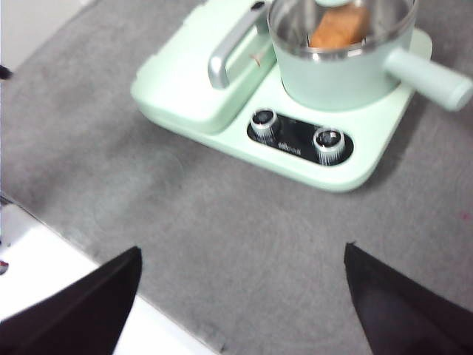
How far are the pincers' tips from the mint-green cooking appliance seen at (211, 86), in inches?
13.7 inches.
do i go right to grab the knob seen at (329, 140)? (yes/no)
Yes.
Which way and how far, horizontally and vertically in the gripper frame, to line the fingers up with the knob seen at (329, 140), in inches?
Right by 3.7 inches, down by 0.9 inches.
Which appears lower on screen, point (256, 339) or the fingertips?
Point (256, 339).
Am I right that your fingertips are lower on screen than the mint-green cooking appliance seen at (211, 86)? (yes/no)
Yes.
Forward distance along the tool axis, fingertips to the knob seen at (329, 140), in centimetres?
24.8 centimetres.
